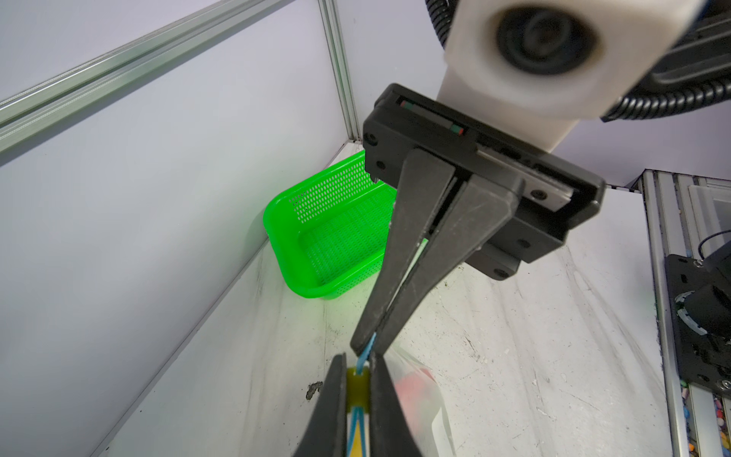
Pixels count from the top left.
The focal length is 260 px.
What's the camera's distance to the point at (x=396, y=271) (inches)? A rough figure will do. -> The camera is 4 in from the point at (x=396, y=271).
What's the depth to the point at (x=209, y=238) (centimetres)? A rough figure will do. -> Close to 52 cm.
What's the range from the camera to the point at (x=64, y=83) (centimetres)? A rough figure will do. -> 29 cm, roughly.
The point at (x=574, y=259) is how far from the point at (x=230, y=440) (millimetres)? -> Roughly 639 mm.
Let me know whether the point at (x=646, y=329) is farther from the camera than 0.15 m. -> yes
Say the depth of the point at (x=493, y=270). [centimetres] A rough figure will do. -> About 15 cm.
